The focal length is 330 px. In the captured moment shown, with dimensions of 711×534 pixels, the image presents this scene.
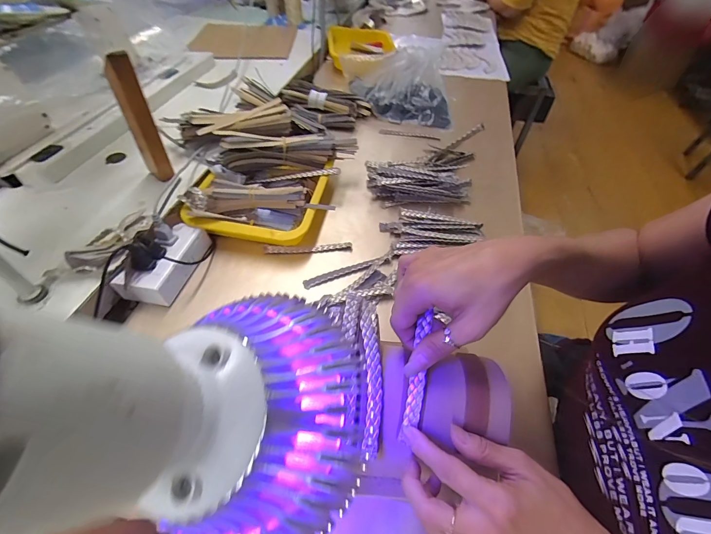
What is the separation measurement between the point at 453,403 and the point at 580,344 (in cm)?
29.3

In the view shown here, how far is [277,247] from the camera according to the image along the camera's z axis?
0.50 m

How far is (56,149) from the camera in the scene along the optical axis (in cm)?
55.6

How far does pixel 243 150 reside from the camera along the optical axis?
0.55 metres

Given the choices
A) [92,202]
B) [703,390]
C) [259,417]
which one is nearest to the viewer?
[259,417]

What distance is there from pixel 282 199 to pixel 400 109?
41.0 cm

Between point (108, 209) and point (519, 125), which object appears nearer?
point (108, 209)

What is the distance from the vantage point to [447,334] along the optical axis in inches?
9.82

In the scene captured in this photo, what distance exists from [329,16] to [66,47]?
0.80 meters

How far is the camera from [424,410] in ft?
0.88

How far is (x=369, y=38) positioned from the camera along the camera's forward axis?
1.04m

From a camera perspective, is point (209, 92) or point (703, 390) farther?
point (209, 92)

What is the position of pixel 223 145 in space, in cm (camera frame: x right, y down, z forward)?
(-21.6, -19.9, 54.1)

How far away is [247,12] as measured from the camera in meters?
1.16

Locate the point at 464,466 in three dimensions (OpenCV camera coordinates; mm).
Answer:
(78, 142, 235)

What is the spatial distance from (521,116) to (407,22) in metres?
0.66

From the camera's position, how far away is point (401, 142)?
28.21 inches

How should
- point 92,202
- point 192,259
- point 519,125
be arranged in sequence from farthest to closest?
point 519,125 > point 92,202 > point 192,259

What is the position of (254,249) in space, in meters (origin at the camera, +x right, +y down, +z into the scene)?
(-0.156, -0.027, 0.511)

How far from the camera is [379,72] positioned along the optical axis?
0.77 m

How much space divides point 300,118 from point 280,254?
33.8cm

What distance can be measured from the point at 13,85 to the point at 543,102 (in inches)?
68.47

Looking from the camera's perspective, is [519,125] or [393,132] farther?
[519,125]
